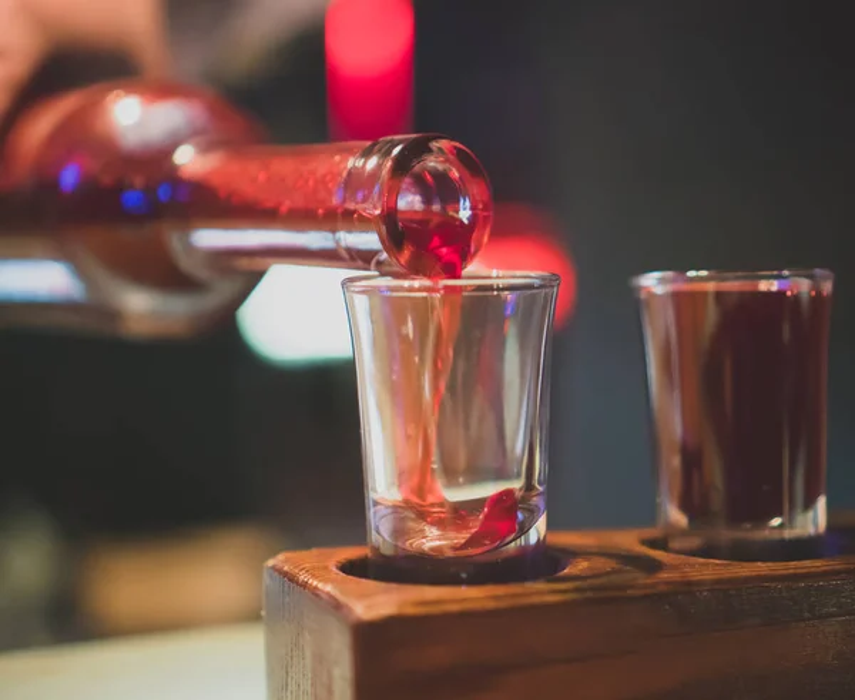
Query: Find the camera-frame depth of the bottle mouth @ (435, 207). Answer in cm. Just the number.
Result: 38
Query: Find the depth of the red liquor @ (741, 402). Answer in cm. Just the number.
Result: 41
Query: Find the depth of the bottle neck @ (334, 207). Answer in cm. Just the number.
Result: 39
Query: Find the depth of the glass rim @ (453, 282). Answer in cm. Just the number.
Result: 37
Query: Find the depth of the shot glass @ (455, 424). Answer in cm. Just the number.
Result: 38
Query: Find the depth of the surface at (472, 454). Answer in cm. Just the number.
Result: 38
